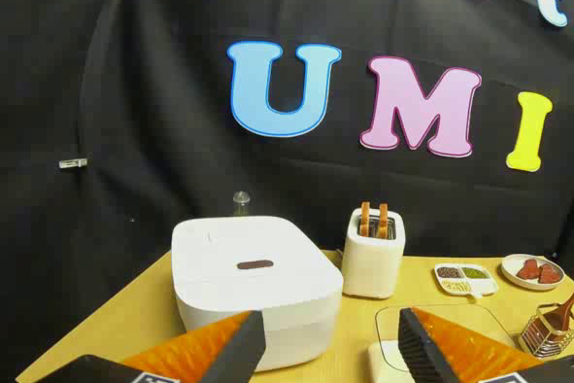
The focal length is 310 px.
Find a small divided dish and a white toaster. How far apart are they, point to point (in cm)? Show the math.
Small divided dish: at (464, 276), depth ≈ 69.6 cm
White toaster: at (373, 252), depth ≈ 60.8 cm
Difference across the image ≈ 27.9 cm
Depth difference = 69.6 − 60.8 = 8.8 cm
Total distance = √(difference across the image² + depth difference²) = √(27.9² + 8.8²) = 29.3 cm
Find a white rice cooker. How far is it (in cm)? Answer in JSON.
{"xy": [253, 283], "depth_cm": 35.7}
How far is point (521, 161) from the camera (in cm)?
88.4
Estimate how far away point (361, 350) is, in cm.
46.0
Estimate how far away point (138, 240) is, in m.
0.888
